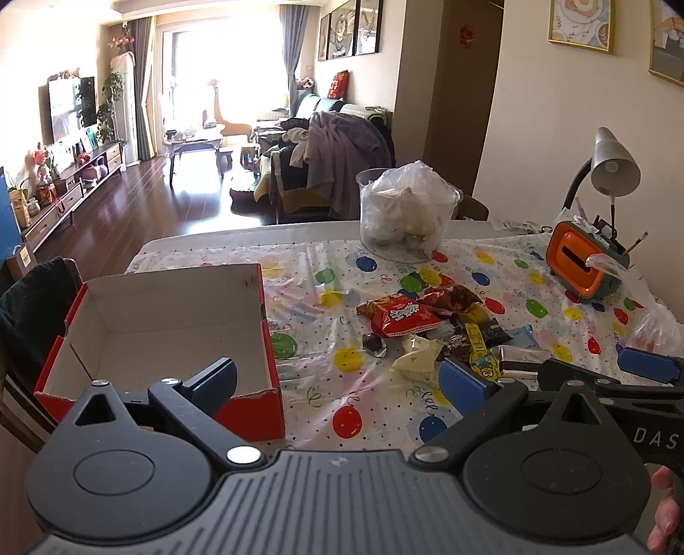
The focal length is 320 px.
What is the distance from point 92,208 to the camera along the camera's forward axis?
261.8cm

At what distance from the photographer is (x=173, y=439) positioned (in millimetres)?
60

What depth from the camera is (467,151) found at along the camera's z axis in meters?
2.40

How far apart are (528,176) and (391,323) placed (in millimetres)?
1018

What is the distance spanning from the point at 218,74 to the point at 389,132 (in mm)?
3171

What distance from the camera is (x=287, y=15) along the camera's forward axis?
10.668 feet

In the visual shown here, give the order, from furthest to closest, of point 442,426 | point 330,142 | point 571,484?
1. point 330,142
2. point 442,426
3. point 571,484

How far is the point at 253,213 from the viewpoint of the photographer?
8.327ft

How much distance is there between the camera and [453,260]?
2.261 feet

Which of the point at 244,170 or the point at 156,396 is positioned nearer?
the point at 156,396

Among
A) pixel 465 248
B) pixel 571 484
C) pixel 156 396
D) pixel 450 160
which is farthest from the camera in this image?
pixel 450 160

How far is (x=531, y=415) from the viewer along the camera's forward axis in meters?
0.08

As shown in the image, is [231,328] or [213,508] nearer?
[213,508]

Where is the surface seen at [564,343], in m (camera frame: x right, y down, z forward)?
(0.423, 0.108, 0.482)

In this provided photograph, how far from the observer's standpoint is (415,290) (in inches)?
23.10

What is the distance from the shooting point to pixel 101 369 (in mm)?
364

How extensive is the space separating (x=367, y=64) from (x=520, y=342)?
2.72 metres

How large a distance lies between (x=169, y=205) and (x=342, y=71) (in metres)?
2.16

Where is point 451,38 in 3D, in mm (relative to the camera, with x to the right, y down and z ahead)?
(852, -1853, 1764)

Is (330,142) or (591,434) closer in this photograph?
(591,434)

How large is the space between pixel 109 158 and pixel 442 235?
4.09 meters

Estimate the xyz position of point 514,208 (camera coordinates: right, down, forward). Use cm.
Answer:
(72.9, -31.8, 115.4)

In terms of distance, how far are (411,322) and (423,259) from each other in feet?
0.83
